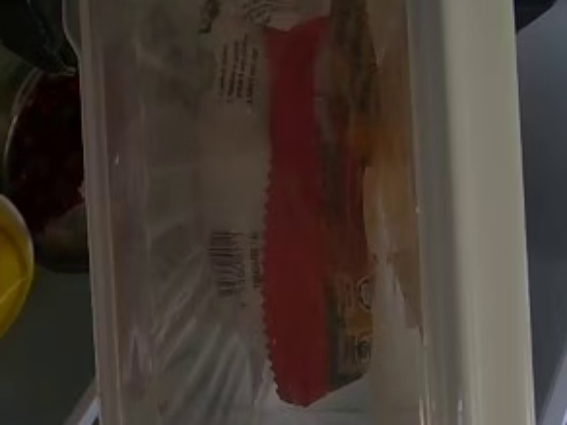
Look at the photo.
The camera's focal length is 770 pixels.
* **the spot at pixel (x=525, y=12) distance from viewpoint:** 9 centimetres
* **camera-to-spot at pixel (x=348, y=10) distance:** 10 centimetres
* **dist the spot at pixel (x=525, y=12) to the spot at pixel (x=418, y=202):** 3 centimetres
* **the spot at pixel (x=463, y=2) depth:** 8 centimetres
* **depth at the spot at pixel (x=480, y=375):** 8 centimetres
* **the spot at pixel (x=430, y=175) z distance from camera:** 8 centimetres
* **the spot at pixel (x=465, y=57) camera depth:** 8 centimetres
